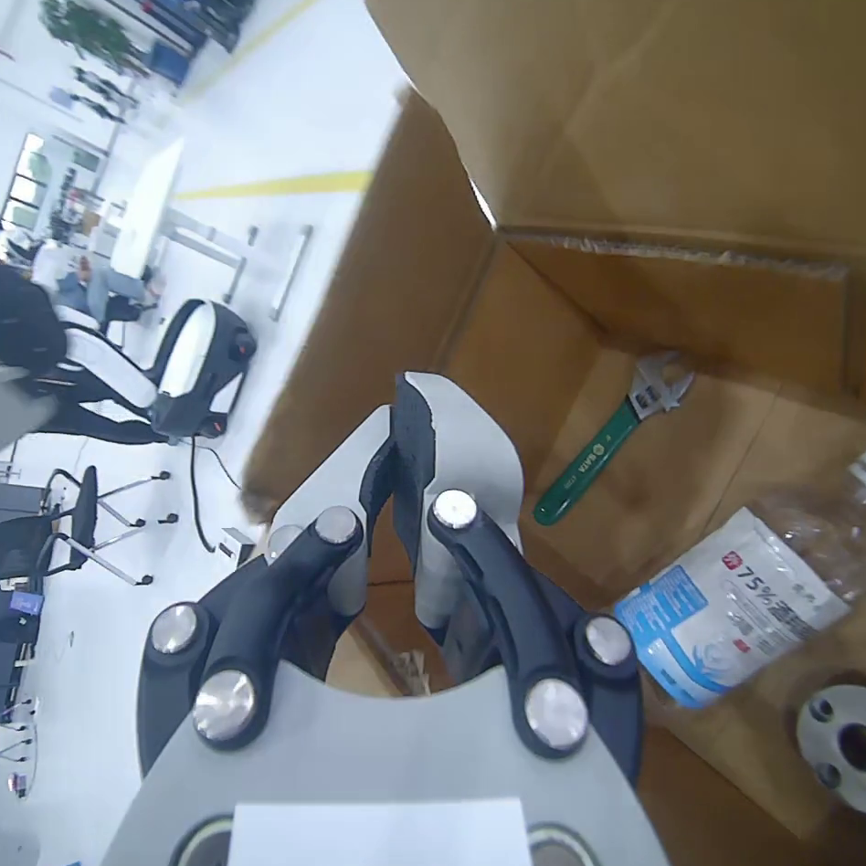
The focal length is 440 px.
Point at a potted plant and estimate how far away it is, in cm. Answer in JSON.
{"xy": [81, 32], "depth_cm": 411.2}
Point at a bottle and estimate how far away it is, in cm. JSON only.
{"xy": [748, 601], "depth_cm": 19.1}
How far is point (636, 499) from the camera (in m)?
0.290
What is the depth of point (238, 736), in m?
0.053
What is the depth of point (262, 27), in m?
3.334
